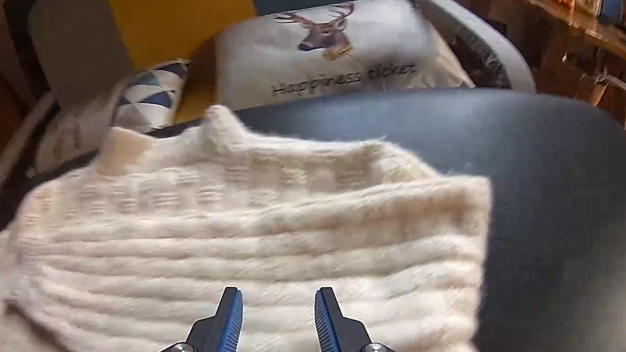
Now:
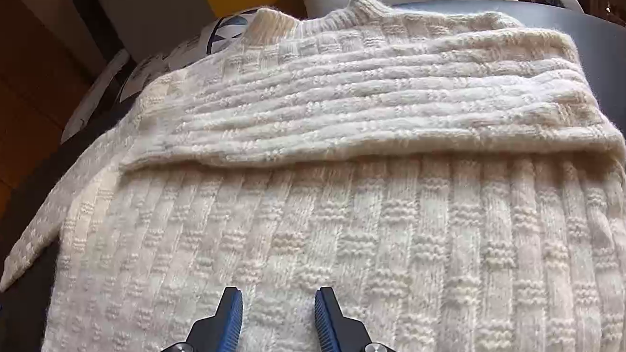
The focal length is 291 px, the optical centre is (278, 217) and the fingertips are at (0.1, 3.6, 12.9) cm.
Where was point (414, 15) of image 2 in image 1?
[266, 152]
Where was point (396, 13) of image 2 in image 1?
[247, 146]
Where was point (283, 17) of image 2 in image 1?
[135, 137]
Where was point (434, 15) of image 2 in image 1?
[293, 148]
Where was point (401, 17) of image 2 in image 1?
[249, 154]
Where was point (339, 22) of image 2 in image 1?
[184, 153]
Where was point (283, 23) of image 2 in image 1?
[135, 146]
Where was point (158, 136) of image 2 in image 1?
[25, 279]
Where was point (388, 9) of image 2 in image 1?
[244, 136]
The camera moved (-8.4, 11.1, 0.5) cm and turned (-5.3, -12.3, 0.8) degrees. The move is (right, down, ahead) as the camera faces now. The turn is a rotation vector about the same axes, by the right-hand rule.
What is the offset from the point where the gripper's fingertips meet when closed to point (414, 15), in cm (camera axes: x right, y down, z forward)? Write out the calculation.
Match in image 1: (266, 152)
Lens distortion: too large to triangulate
Estimated depth ≈ 18.7 cm
Right of the camera ≈ 11.8 cm
Down from the camera ≈ -17.6 cm
From the fingertips = (right, down, depth) - fingertips = (11.8, -17.6, 18.7) - (0.1, 3.6, 12.9) = (11.7, -21.2, 5.8) cm
Between the fingers? no
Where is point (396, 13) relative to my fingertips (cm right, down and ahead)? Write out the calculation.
Match in image 1: (247, 146)
Lens distortion: too large to triangulate
Estimated depth ≈ 19.6 cm
Right of the camera ≈ 10.5 cm
Down from the camera ≈ -18.1 cm
From the fingertips = (right, down, depth) - fingertips = (10.5, -18.1, 19.6) - (0.1, 3.6, 12.9) = (10.4, -21.7, 6.7) cm
Between the fingers? no
